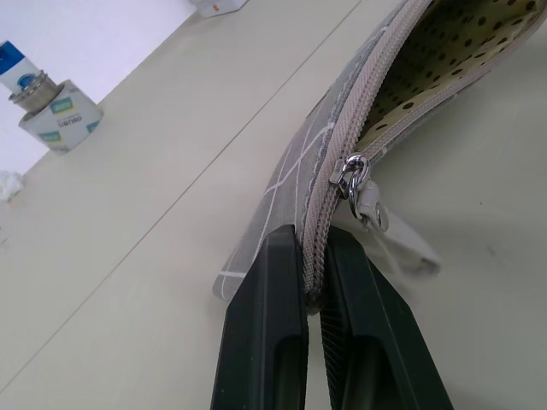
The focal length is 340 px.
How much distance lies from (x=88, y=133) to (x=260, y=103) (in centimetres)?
32.1

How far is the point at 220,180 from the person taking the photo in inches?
10.36

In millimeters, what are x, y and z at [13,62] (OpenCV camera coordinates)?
(-324, -179, 412)

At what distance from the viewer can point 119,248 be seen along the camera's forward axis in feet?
0.896

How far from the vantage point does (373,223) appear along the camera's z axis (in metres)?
0.086

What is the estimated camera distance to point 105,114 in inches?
20.08

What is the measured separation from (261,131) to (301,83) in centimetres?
5.8

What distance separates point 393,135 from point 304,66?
0.237 meters

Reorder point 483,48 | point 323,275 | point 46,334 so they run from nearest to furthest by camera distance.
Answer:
point 323,275
point 483,48
point 46,334

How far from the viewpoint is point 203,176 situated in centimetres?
27.7

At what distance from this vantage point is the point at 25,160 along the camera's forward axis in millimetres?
527

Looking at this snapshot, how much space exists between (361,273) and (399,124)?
4.6 centimetres

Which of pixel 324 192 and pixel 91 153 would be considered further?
pixel 91 153

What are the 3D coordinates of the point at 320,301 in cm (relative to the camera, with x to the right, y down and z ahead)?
(1.0, 2.1, 7.4)

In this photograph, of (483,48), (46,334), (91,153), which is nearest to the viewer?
(483,48)

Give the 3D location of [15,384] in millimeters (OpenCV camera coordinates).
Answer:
(-182, 126, 235)

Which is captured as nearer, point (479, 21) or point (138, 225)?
point (479, 21)

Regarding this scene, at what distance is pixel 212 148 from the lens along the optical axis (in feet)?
0.972

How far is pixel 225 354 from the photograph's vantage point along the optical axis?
6.0 centimetres

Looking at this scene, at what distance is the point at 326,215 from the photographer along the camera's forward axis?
0.256 ft

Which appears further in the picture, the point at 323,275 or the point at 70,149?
the point at 70,149
